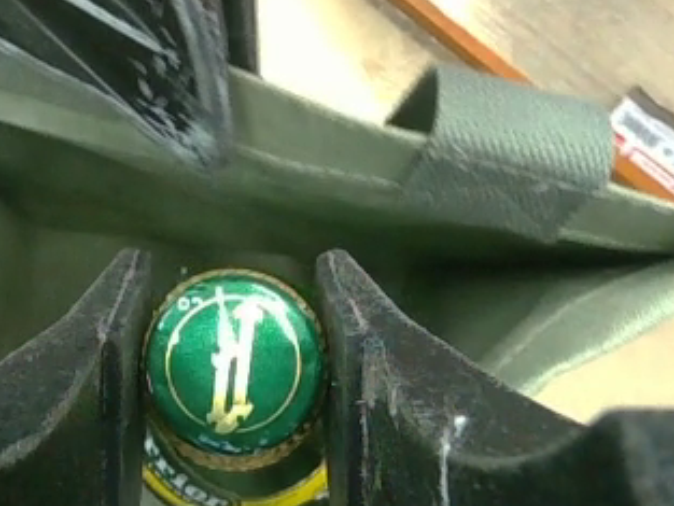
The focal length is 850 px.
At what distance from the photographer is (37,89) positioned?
207mm

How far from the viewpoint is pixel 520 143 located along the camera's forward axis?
192 mm

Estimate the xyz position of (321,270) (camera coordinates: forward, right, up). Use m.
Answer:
(0.140, -0.003, -0.003)

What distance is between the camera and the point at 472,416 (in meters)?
0.080

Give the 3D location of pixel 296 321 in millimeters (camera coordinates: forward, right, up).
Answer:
(123, -6, -10)

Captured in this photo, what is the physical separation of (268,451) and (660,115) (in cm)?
43.2

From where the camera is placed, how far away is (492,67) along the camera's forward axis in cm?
48.2

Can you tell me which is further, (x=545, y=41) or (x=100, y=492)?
(x=545, y=41)

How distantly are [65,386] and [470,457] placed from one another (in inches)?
1.76

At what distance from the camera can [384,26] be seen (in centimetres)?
50.3

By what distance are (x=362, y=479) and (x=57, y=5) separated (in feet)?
0.368

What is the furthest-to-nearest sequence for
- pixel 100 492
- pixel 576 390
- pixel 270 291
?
pixel 576 390, pixel 270 291, pixel 100 492

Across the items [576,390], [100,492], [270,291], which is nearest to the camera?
[100,492]

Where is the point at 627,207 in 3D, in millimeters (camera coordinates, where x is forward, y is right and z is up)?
(201, 66, 11)

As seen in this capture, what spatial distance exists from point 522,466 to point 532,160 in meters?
0.153

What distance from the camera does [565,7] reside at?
51.8 centimetres

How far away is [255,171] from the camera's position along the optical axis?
21.2 centimetres

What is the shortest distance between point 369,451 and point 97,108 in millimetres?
142

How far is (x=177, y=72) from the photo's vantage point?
6.66 inches

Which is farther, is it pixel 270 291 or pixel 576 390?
pixel 576 390

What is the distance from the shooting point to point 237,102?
0.188 metres

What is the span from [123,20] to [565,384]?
380 millimetres
